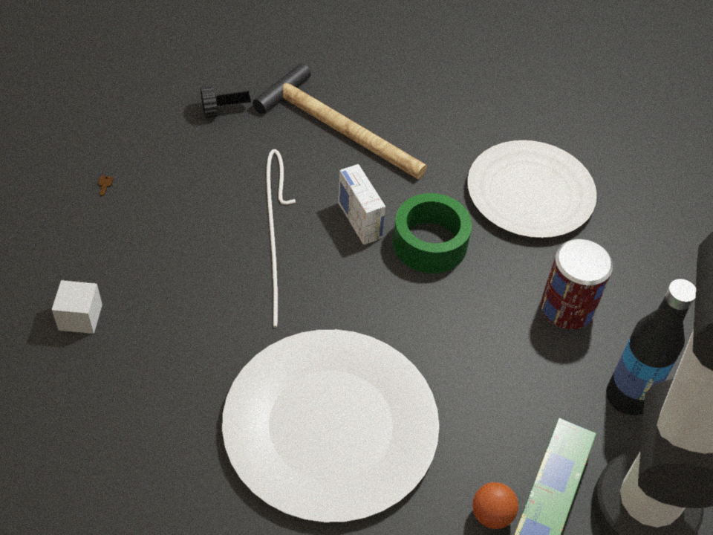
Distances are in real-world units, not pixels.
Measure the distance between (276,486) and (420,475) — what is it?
0.562 feet

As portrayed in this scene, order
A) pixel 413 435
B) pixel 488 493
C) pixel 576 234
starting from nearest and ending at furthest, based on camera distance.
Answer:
pixel 488 493 < pixel 413 435 < pixel 576 234

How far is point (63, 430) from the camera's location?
1258 millimetres

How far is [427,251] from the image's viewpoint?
139.4cm

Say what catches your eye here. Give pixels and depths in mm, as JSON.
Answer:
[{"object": "hammer", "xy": [333, 120], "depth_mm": 1573}, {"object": "bolt", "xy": [220, 100], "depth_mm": 1579}]

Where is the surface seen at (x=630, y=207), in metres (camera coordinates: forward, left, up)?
(1.524, -0.407, 0.089)

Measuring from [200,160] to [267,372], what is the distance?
0.39 metres

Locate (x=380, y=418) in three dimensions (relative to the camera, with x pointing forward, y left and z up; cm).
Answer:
(128.5, -3.0, -18.9)

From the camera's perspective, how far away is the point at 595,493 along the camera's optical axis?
1.22 meters

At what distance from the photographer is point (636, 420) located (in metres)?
1.30

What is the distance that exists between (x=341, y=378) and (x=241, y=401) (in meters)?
0.13

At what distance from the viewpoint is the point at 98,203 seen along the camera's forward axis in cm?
147.8

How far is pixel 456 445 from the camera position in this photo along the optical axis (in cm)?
127.2

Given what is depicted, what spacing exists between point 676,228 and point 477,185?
297 mm

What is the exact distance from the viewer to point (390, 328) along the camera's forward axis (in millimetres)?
1373

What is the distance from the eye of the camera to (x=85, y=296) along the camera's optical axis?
1.32m

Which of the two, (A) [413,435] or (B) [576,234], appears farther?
(B) [576,234]

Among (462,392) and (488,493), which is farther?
(462,392)
